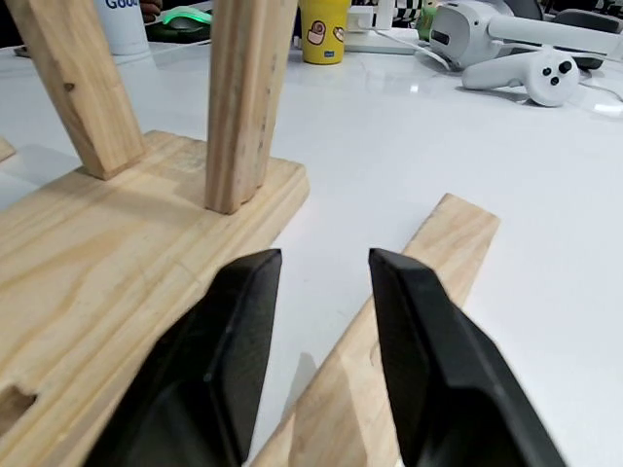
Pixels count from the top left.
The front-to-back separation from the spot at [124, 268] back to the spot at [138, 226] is 21 millimeters.
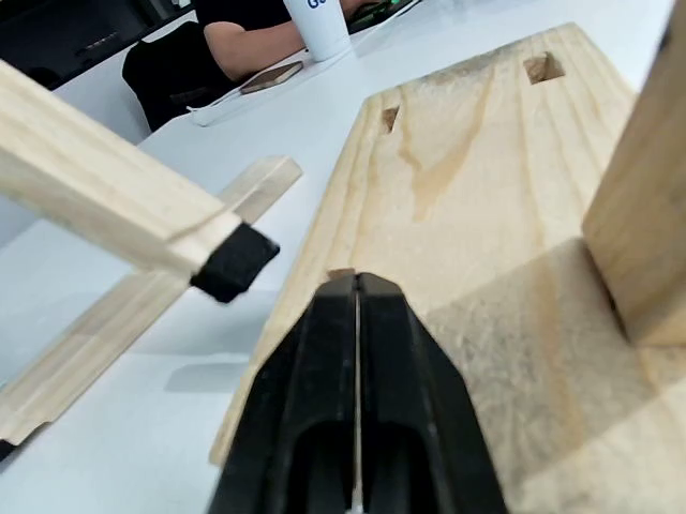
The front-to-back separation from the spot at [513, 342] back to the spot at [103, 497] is 43 millimeters.
